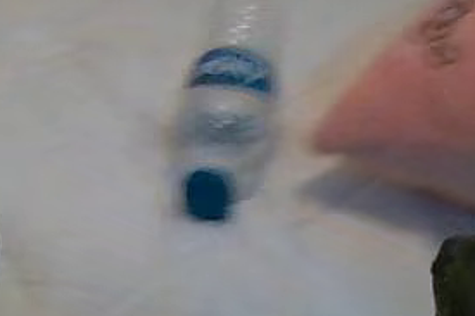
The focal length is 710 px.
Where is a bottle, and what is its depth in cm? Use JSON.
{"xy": [223, 102], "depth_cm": 41.3}
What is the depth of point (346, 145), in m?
0.368
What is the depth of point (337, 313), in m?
0.347
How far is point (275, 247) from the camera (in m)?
0.374
